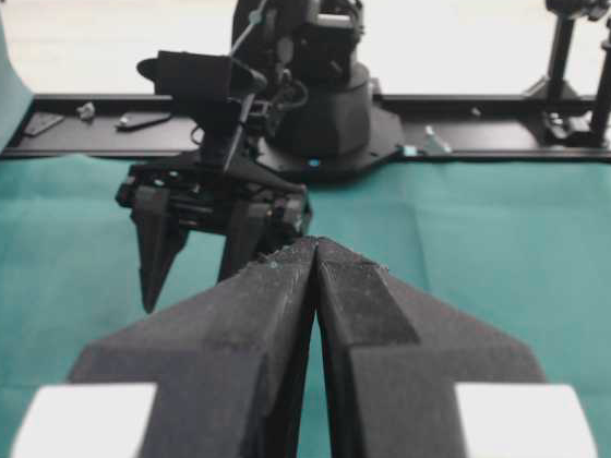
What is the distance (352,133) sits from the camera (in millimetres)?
682

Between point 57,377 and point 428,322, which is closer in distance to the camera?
point 428,322

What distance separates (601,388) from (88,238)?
1.353 ft

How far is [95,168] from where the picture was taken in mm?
671

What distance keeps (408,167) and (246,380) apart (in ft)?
2.122

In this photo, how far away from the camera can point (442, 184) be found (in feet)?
2.180

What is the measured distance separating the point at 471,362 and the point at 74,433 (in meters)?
0.033

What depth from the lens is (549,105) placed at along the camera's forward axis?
815mm

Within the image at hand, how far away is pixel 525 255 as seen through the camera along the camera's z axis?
1.899 ft

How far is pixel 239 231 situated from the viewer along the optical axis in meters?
0.399

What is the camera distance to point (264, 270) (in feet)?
0.310

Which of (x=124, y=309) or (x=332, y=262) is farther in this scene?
(x=124, y=309)

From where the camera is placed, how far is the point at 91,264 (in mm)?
557

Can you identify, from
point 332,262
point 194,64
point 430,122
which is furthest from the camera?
point 430,122

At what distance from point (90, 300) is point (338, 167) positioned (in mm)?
264

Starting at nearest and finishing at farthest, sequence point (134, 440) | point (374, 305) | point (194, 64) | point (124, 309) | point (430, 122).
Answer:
point (134, 440) → point (374, 305) → point (194, 64) → point (124, 309) → point (430, 122)

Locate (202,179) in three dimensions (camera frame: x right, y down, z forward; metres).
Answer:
(-0.063, -0.030, 0.422)

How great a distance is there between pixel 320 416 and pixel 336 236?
0.631 ft

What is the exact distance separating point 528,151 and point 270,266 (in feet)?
2.207

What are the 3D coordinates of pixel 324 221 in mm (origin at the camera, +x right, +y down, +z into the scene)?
(17, -6, 610)

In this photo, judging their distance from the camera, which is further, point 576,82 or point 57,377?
point 576,82

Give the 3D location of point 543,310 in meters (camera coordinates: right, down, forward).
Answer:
(0.181, 0.062, 0.525)

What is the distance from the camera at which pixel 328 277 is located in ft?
0.303
